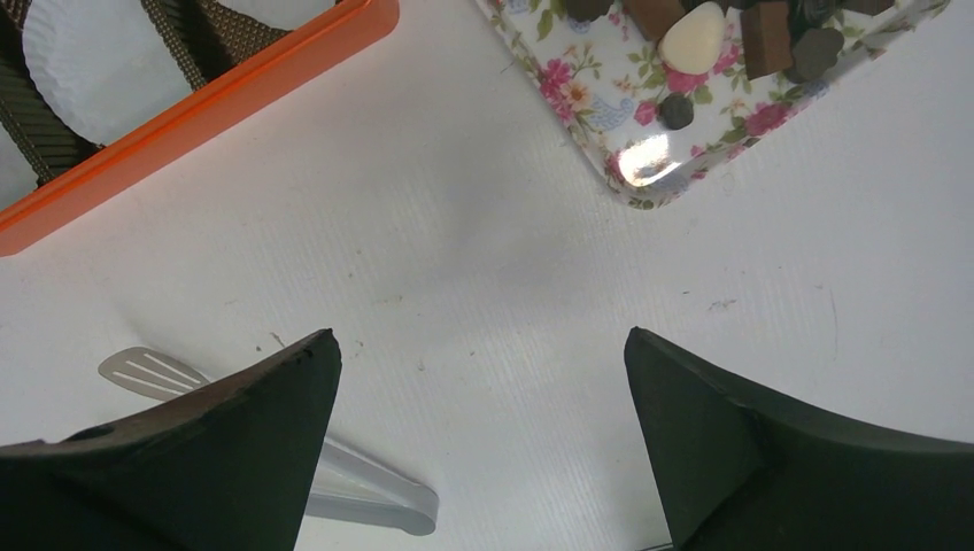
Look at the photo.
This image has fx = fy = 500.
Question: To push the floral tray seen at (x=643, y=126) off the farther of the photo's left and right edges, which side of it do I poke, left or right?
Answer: right

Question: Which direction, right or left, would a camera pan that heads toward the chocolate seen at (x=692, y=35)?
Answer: right

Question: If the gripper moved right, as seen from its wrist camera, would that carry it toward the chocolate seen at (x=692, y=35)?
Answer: yes

